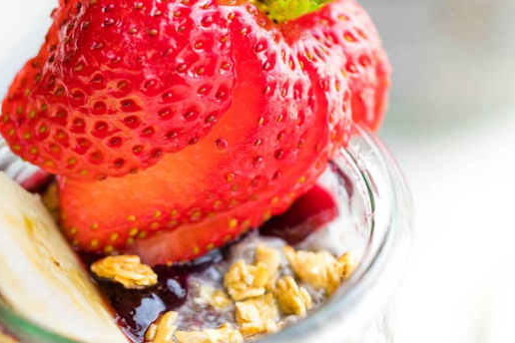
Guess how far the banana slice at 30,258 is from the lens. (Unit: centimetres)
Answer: It's 21.3 centimetres away.
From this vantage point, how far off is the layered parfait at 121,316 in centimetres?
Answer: The layered parfait at 121,316 sits about 22.1 centimetres away.
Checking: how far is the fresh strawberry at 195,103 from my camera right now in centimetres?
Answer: 20.9 centimetres, roughly.
